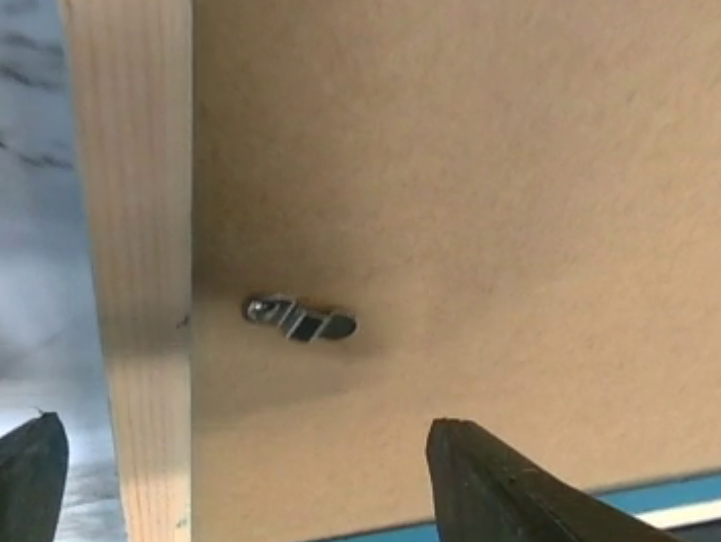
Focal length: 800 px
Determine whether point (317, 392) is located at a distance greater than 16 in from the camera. No
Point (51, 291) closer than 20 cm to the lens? Yes
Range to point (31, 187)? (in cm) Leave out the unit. 12.1
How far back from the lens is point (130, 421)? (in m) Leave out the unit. 0.146
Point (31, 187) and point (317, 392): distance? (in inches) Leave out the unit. 3.2
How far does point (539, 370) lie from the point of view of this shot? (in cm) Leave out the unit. 19.8
